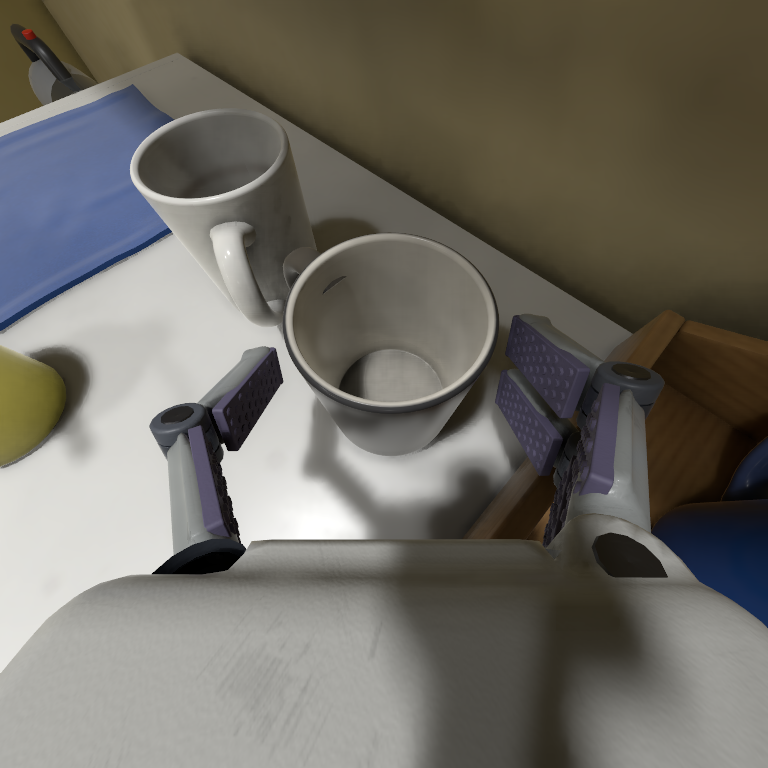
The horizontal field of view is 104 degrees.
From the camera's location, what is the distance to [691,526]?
0.132 meters

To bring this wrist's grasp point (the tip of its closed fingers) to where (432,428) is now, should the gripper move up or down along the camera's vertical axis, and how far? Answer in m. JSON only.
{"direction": "down", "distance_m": 0.026}

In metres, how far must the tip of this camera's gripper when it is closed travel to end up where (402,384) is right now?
0.064

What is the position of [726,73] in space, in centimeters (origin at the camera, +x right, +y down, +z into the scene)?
(14.3, -13.0, 12.3)

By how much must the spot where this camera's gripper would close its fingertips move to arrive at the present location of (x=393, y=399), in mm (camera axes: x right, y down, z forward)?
(3, 16, 59)

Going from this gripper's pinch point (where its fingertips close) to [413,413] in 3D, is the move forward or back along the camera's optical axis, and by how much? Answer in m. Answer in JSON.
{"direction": "back", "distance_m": 0.034}

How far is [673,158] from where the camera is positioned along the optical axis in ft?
0.492

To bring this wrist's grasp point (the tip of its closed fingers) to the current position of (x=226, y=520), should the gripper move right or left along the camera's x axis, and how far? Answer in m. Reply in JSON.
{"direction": "left", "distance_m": 0.036}

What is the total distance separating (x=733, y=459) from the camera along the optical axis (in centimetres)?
16.8

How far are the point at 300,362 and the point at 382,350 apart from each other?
4.24 inches

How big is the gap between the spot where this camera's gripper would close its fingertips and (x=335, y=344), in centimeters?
4.9

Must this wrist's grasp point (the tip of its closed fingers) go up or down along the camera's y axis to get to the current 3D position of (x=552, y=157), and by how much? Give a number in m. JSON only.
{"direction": "up", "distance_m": 0.137}

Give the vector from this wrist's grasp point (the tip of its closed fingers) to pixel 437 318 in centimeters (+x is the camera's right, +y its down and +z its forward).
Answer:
(2.5, -2.9, 2.5)

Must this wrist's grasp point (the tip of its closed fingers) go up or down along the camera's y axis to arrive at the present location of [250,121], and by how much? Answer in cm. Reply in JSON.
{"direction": "up", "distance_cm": 14.3}

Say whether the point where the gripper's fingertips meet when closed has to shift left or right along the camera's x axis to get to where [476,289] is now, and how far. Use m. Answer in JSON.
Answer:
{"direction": "right", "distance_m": 0.033}

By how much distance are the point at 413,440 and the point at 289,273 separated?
103 mm

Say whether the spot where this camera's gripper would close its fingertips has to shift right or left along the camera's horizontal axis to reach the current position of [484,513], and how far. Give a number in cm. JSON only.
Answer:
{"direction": "right", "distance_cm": 5.2}

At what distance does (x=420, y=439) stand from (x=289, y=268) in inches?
4.08

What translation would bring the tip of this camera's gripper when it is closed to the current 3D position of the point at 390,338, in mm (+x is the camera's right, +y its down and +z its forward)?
(1, -24, 61)

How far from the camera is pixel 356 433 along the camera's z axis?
0.136m
